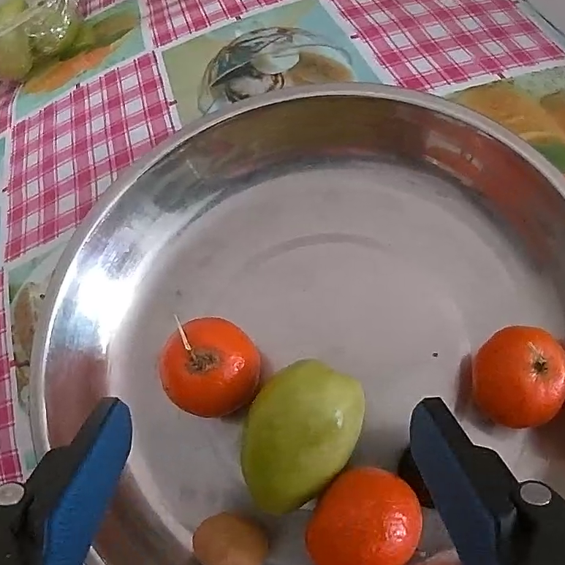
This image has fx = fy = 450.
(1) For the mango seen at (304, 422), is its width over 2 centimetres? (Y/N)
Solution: Y
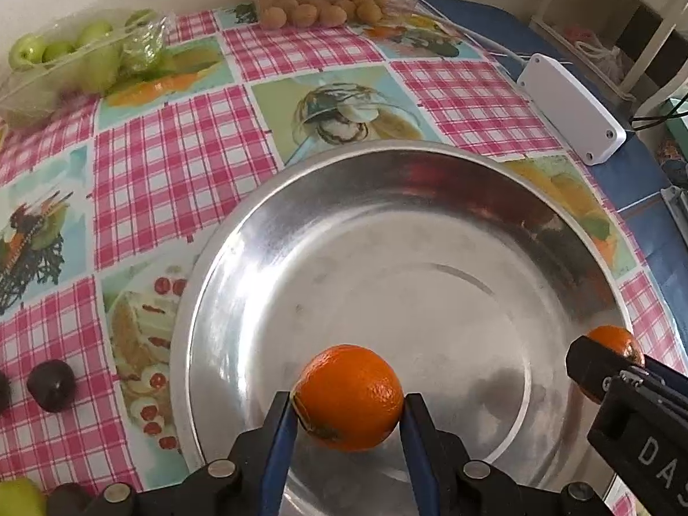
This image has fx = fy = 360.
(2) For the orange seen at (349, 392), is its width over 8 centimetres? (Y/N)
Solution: N
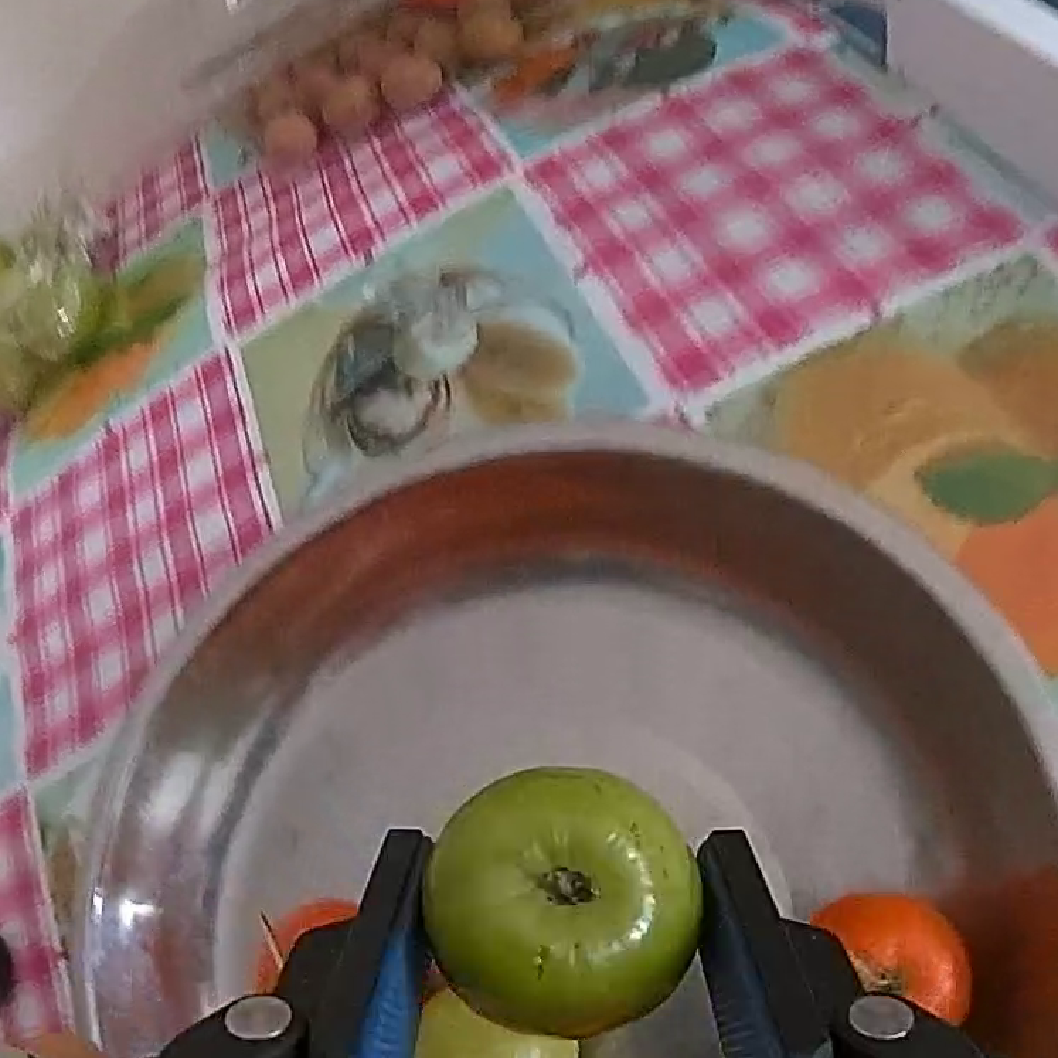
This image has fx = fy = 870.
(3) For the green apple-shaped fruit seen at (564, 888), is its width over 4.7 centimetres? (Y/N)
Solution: N
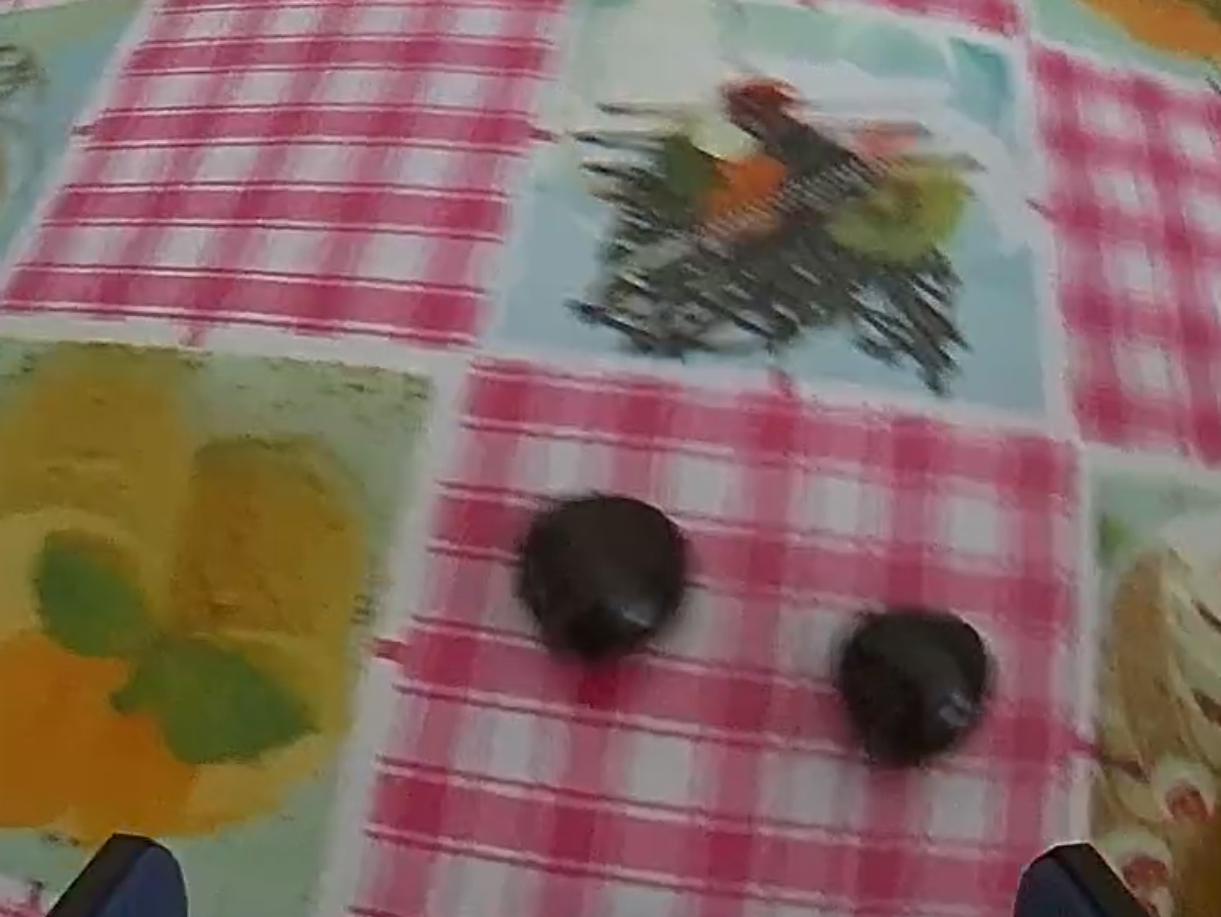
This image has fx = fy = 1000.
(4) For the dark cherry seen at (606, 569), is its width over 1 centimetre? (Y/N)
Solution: Y
